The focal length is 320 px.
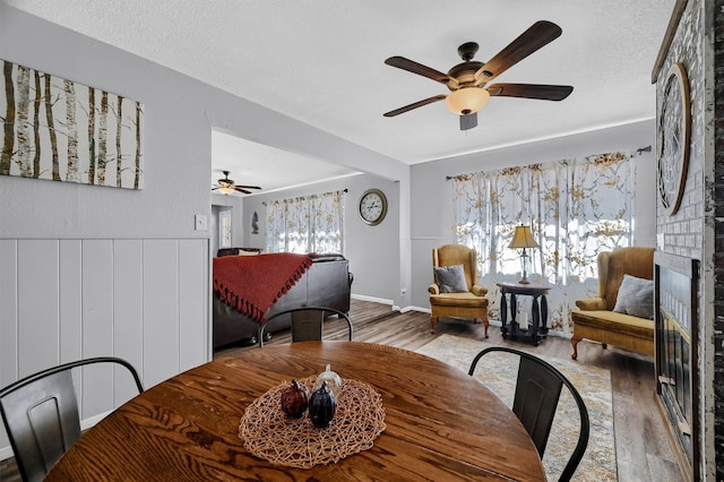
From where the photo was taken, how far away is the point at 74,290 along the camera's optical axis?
1845 millimetres

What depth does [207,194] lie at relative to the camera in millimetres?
2459

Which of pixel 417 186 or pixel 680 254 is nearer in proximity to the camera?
pixel 680 254

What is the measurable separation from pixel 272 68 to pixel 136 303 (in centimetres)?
185

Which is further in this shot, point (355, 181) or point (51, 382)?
point (355, 181)

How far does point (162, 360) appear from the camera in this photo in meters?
2.19

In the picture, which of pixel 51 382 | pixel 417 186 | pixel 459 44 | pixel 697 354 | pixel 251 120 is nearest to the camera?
pixel 51 382

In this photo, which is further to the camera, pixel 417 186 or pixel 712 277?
pixel 417 186

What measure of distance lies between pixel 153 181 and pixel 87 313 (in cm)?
90

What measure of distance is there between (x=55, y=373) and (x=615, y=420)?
9.34ft

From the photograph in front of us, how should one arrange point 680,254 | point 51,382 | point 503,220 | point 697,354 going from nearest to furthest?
1. point 51,382
2. point 697,354
3. point 680,254
4. point 503,220

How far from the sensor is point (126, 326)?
2.03 m

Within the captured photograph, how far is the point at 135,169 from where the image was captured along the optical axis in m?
2.07

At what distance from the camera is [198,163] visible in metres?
2.41

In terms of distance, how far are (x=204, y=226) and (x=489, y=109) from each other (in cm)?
275

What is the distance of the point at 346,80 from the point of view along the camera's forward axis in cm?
249

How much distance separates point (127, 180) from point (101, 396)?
1.34 meters

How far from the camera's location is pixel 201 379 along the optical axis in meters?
1.13

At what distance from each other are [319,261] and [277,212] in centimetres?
355

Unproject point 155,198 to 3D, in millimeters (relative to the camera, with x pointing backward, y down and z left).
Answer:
(-2186, -289, 1407)

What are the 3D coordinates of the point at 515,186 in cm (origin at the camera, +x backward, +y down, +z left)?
(-404, -69, -193)

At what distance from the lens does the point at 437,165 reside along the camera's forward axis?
191 inches

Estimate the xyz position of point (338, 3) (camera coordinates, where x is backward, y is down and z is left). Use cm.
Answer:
(-169, -125, 12)
